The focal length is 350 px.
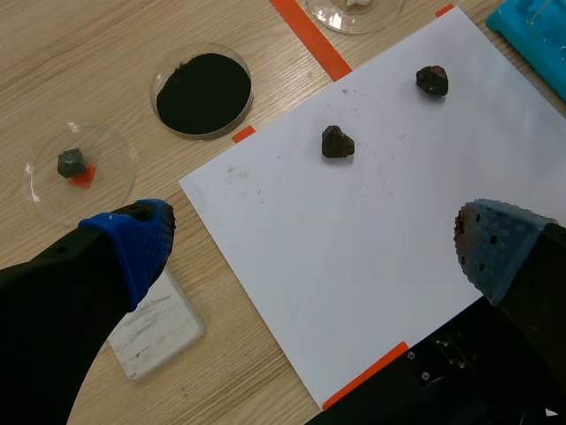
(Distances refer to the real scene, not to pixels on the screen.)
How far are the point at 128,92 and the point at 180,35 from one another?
7.2cm

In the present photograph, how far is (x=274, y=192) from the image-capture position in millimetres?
285

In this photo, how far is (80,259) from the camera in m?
0.073

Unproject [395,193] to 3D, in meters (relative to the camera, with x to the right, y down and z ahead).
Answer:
(0.088, -0.020, 0.281)

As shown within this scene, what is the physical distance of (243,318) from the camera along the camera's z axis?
0.264 meters

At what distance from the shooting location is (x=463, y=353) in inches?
9.89

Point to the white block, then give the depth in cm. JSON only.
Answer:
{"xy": [154, 328], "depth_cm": 25.2}

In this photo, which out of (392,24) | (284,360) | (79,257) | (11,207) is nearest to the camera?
(79,257)

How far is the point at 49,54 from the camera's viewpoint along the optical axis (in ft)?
1.060

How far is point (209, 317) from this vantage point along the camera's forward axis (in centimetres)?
26.5

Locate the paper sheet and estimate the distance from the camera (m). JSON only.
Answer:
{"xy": [354, 249], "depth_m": 0.272}

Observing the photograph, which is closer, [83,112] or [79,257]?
[79,257]

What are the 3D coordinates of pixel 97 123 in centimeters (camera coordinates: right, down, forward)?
(-16.7, -8.4, 30.5)

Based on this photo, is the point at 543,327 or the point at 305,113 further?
the point at 305,113

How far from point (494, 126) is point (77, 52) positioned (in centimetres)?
38.0

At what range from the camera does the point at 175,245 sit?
27.8 centimetres

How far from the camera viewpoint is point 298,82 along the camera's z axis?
306 mm

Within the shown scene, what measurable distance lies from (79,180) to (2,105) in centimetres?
10.9

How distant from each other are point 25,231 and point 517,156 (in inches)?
16.24
